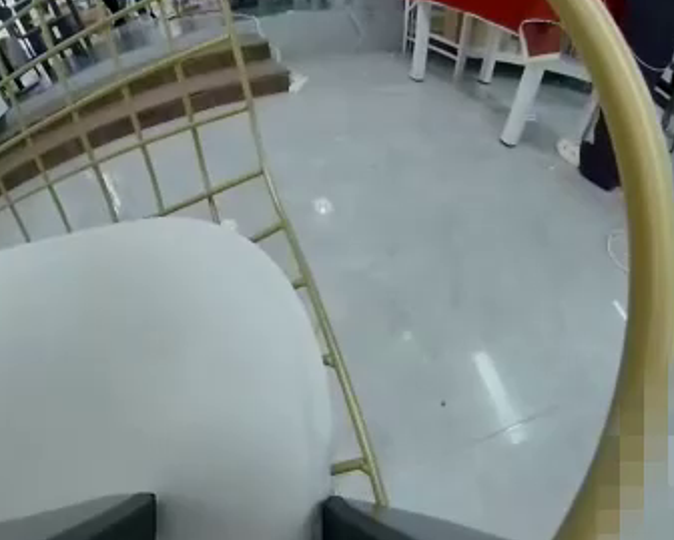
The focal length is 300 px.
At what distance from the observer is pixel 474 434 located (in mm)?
532

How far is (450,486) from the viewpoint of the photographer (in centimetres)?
46.5

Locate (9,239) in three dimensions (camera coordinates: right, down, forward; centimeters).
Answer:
(-127.2, -22.5, 79.5)

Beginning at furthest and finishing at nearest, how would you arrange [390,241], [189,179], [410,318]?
1. [189,179]
2. [390,241]
3. [410,318]

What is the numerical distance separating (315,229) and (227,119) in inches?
32.45

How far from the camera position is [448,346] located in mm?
646

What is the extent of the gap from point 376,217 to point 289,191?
265 mm

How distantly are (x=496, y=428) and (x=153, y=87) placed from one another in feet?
6.557

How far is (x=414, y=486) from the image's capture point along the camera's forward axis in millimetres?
459

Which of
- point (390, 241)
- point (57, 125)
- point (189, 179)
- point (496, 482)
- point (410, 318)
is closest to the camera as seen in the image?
point (496, 482)

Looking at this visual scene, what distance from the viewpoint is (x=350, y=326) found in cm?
65.0

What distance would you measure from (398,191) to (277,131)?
0.550 m

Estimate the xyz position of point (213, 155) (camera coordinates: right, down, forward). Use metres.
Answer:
(-0.430, -0.445, 1.081)

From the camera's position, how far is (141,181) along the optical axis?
3.210 ft

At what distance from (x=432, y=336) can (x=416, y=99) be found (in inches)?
50.44

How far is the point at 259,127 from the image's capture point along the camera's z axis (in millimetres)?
1218

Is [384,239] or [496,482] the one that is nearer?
[496,482]

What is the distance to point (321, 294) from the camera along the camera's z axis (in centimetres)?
69.8

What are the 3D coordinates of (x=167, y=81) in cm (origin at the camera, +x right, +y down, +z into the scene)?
(-81.2, -107.4, 141.9)

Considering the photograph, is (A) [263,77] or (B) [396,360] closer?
(B) [396,360]

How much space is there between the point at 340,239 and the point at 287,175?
326 millimetres

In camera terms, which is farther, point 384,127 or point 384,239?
point 384,127

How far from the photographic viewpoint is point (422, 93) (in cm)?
155.9
